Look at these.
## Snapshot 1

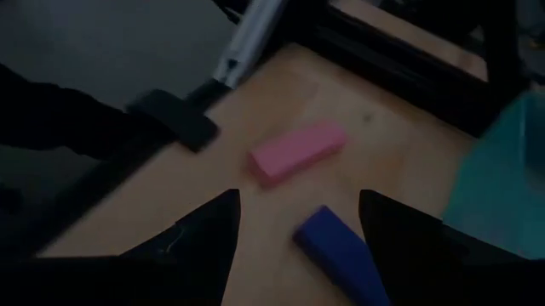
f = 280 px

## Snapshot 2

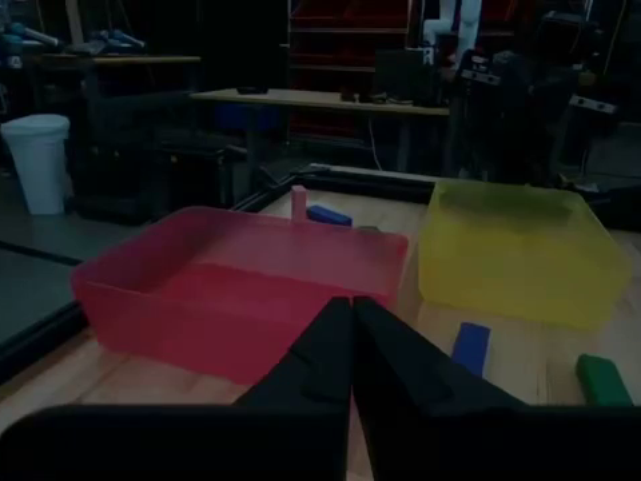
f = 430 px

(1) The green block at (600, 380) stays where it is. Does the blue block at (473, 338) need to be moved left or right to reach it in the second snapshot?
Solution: Right
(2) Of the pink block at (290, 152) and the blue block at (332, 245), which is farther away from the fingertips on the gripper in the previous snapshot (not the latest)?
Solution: The pink block
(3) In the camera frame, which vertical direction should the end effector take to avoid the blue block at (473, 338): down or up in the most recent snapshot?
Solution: Up
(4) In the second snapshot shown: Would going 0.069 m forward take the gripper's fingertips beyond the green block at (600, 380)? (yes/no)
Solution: No
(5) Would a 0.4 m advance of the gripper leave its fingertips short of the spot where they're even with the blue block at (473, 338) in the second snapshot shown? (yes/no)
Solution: No
